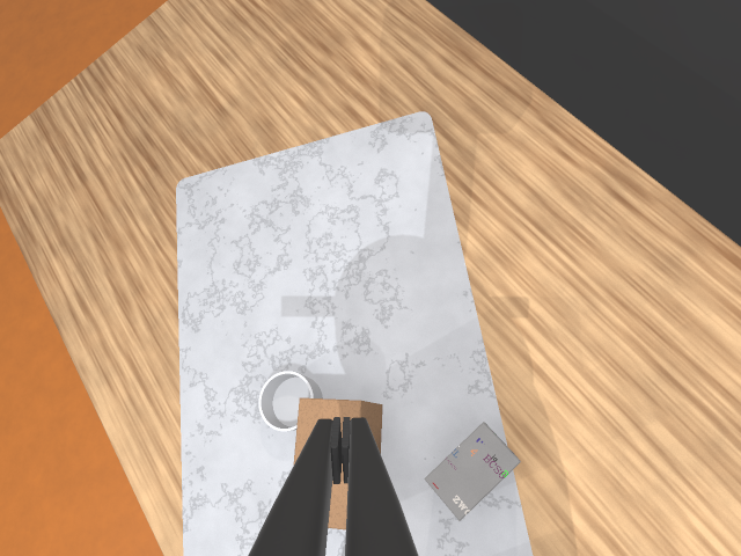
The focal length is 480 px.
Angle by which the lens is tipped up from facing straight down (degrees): 22
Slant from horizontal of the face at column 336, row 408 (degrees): 0
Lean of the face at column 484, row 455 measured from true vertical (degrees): 90
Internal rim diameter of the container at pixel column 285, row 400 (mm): 46
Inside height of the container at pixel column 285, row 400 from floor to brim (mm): 22
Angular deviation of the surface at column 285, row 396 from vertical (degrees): 90
